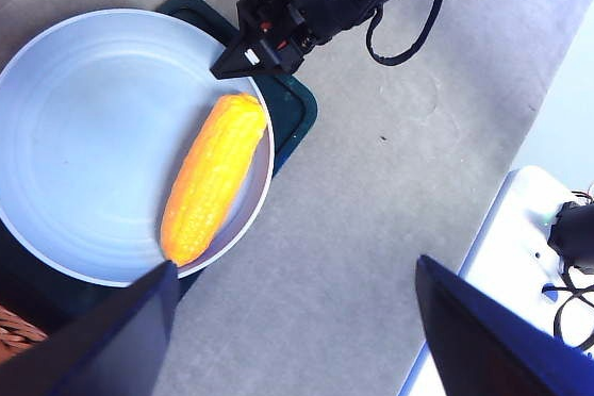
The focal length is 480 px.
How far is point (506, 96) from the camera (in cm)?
52.1
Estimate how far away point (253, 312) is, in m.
0.385
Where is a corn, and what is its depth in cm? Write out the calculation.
Location: (213, 170)
Edges: (182, 165), (236, 191)
Apparent size = sqrt((236 - 182)**2 + (191 - 165)**2) = 60 px
Actual size ~ 4.4 cm
Distance from the camera = focal length * actual size / apparent size = 480 * 4.4 / 60 = 35.2 cm
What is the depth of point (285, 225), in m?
0.411
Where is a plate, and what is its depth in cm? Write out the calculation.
Location: (95, 112)
Edges: (27, 248), (181, 22)
Apparent size = sqrt((181 - 27)**2 + (248 - 22)**2) = 273 px
Actual size ~ 20.0 cm
Distance from the camera = focal length * actual size / apparent size = 480 * 20.0 / 273 = 35.2 cm
